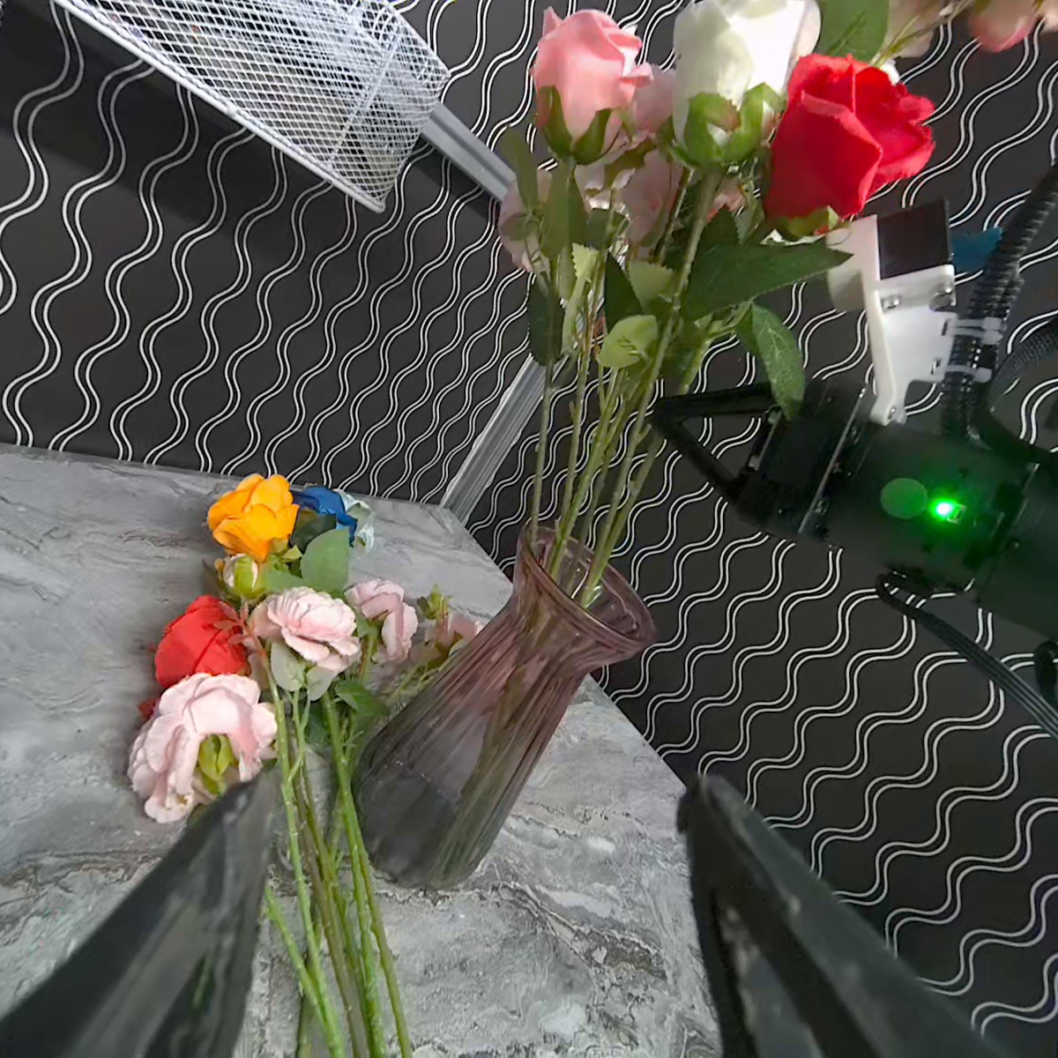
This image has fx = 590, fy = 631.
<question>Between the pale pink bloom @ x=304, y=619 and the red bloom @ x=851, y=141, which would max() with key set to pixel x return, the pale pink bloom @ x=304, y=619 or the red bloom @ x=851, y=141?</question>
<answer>The red bloom.</answer>
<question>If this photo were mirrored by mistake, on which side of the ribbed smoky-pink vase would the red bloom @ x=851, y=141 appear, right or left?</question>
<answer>Left.</answer>
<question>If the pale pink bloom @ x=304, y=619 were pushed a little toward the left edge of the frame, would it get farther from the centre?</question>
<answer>Yes.</answer>
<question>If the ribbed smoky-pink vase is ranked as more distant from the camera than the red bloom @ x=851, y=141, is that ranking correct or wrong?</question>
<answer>Correct.</answer>
